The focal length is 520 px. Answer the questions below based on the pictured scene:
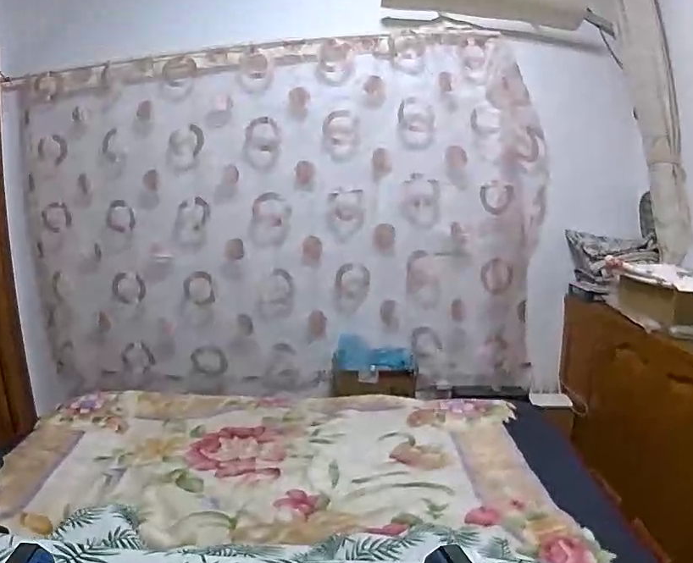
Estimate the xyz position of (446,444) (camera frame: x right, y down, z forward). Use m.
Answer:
(0.251, 0.379, 1.222)

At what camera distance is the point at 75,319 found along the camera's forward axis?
2120mm

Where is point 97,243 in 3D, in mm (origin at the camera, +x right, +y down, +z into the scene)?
(-1046, -201, 2089)

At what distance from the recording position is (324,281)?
2.144 meters

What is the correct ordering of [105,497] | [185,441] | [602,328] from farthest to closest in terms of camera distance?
[602,328], [185,441], [105,497]

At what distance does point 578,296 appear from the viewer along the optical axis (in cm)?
209.3

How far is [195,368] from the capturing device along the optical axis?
2.154 metres

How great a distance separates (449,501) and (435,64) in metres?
1.743

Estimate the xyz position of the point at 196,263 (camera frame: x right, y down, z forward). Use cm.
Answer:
(-60.9, -8.3, 211.6)

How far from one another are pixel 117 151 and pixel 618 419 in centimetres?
220.5

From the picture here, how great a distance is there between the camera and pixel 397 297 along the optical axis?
7.062ft

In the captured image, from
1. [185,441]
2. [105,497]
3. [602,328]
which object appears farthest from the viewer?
[602,328]

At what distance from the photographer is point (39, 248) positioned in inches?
81.89

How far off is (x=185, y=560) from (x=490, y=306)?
1911mm

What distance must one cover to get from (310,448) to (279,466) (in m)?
0.113

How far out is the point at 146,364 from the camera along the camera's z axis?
2148 mm

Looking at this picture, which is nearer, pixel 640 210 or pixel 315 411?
pixel 315 411

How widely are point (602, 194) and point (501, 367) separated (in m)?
0.910

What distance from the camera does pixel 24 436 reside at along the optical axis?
3.853 ft

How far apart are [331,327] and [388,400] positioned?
0.705 m

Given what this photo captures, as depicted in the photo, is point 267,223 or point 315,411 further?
point 267,223

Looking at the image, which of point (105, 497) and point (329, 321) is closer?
point (105, 497)

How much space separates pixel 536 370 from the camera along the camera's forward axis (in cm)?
220.4
